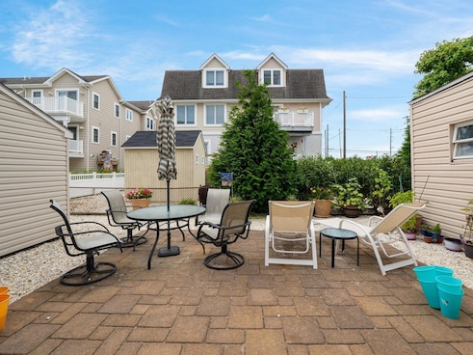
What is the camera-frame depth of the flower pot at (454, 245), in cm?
470.3
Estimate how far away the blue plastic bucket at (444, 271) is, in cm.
288.1
